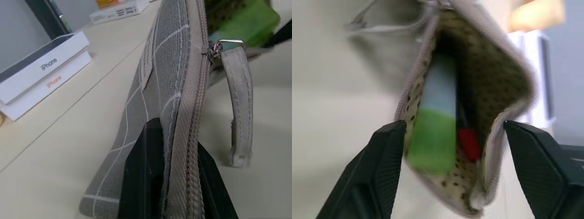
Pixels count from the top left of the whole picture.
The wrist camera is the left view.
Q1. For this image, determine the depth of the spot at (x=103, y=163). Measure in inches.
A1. approx. 5.7 inches

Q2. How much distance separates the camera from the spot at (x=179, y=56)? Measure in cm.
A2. approx. 8.0 centimeters

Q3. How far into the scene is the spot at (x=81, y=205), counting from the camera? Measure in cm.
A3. approx. 12.0 centimeters

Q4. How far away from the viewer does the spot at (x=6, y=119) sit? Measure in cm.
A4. approx. 30.4 centimeters

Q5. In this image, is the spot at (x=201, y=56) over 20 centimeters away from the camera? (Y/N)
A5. N

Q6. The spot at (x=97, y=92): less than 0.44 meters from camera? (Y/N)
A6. Y

